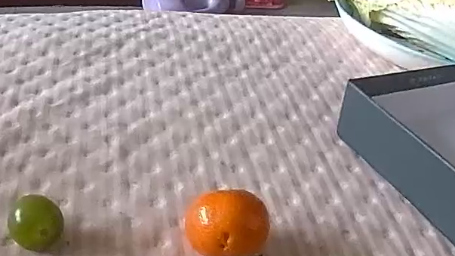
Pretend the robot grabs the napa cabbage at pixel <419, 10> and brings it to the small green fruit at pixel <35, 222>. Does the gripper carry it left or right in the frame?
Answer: Left
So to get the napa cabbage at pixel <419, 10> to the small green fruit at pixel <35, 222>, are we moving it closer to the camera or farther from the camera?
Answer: Closer
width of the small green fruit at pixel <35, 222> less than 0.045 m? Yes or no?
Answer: Yes
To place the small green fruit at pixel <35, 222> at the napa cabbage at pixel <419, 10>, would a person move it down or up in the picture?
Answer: Up
